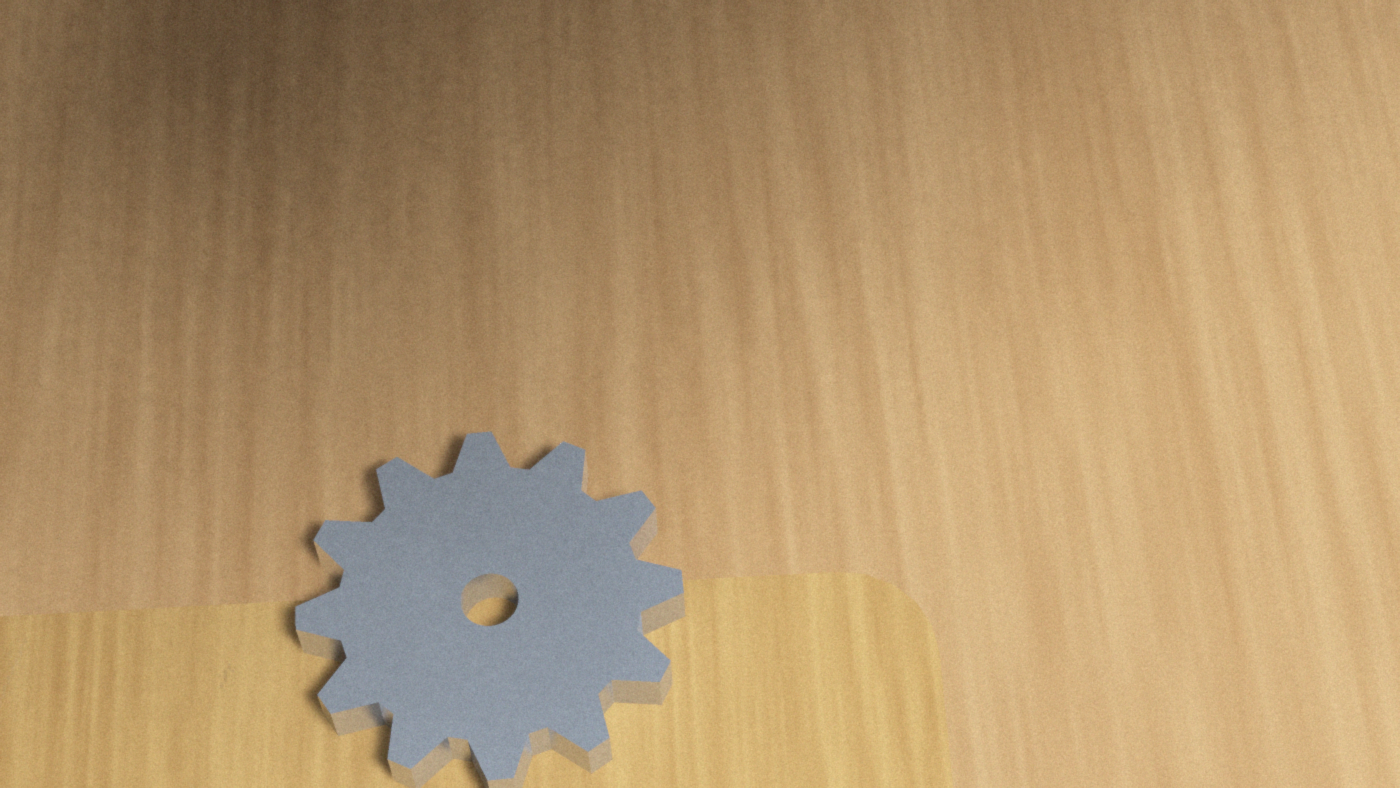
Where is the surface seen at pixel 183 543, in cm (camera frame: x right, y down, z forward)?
(-7.1, 2.0, 37.5)

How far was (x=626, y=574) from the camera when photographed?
14.26 inches

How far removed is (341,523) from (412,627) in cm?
1.9

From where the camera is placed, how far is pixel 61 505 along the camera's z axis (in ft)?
1.240

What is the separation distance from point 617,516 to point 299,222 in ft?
0.236

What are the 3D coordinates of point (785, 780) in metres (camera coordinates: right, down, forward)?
(0.011, 0.050, 0.354)

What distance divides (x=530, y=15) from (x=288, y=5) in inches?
1.47

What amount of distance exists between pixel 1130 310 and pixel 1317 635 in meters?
0.055

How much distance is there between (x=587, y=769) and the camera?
0.355 m

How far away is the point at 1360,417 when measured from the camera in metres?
0.380

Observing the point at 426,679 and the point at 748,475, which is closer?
the point at 426,679

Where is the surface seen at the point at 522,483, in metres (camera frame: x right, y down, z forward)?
(-0.024, 0.012, 0.370)

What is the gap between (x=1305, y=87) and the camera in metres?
0.410

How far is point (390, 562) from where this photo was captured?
1.194 feet

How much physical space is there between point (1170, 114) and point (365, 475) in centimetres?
13.1

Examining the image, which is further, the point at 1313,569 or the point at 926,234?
the point at 926,234

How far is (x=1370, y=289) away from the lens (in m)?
0.391

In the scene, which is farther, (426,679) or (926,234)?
(926,234)

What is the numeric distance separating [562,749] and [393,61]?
4.64 inches

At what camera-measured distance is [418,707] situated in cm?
35.3

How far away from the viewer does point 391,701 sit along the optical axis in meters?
0.354
